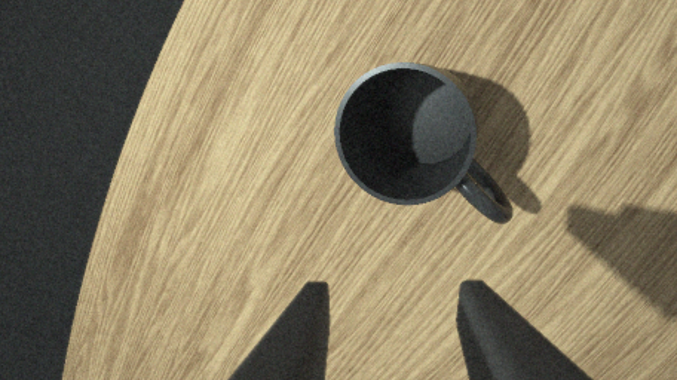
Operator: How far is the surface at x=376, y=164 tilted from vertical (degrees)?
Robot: 2
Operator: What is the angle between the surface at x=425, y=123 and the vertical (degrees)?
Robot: 90
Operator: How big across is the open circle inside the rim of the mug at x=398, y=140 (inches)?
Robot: 2.6
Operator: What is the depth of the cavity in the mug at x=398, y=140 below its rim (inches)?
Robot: 3.0
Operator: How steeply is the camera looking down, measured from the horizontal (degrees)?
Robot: 65
